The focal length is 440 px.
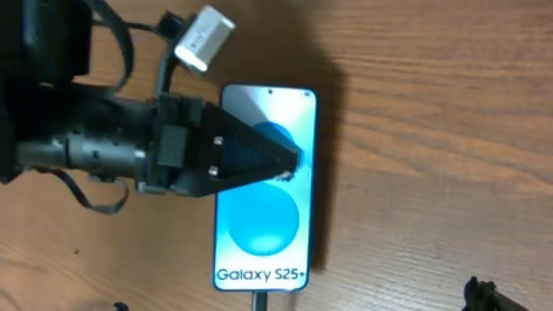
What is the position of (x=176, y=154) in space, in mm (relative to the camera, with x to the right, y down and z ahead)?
(-63, 0, 281)

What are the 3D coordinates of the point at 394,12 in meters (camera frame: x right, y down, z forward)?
(0.095, -0.115, 0.358)

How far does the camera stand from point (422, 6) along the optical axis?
347mm

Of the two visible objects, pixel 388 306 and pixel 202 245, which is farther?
pixel 202 245

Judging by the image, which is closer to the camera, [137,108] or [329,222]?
[137,108]

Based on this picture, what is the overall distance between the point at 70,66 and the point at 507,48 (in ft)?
0.97

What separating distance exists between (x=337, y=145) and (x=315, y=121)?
3.3 cm

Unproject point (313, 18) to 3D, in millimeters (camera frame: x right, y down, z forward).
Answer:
(33, -122, 395)

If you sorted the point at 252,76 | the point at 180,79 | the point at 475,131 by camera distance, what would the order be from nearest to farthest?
the point at 475,131, the point at 252,76, the point at 180,79

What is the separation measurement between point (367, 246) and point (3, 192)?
521mm

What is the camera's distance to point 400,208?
332 mm

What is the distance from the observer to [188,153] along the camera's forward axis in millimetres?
291

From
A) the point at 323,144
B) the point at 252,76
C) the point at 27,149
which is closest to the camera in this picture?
the point at 27,149

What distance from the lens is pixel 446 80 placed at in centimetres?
32.9

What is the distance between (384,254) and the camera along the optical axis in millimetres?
333

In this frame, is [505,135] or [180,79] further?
[180,79]

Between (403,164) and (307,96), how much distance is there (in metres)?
0.09

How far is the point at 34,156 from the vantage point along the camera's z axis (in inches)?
11.37

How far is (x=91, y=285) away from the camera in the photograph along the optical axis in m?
0.49

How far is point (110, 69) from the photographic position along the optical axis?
0.53 m

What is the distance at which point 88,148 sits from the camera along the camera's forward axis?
0.29m

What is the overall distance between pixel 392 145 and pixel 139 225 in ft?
0.92
